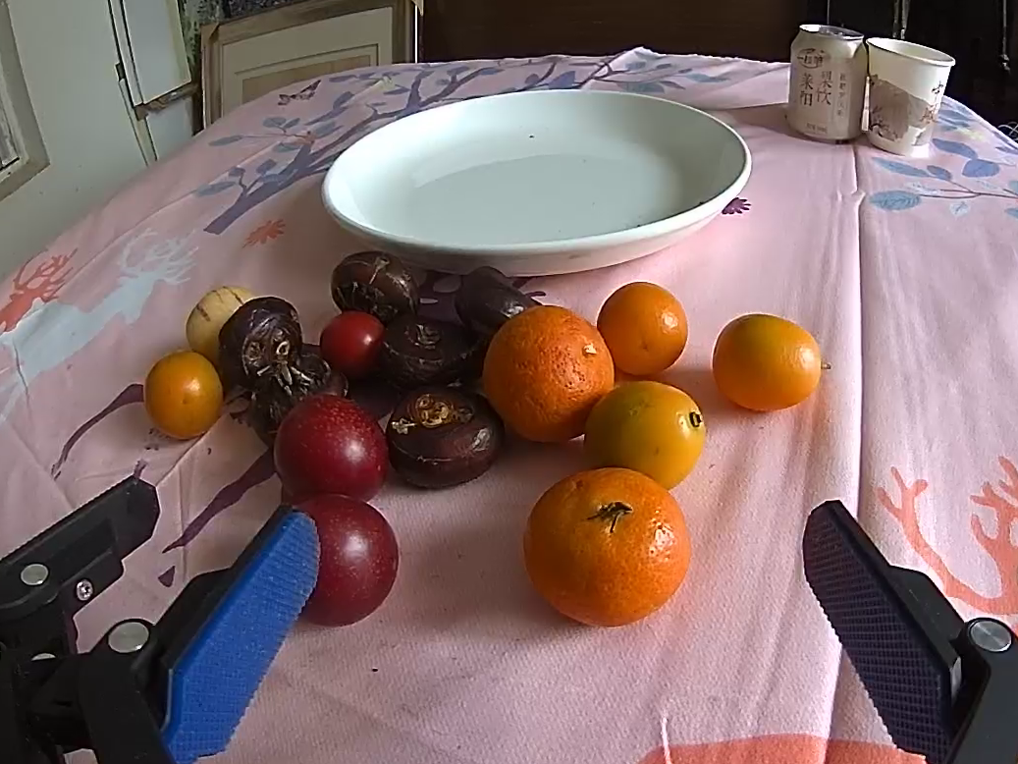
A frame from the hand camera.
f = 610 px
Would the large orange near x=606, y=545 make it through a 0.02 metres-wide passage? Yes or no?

No.

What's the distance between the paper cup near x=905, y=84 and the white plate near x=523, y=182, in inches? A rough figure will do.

Roughly 12 inches.

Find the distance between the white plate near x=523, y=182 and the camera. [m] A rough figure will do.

Somewhere near 0.38 metres.

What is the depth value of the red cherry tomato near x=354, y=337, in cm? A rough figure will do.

Maybe 24 centimetres.

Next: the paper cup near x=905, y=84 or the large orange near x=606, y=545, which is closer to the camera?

the large orange

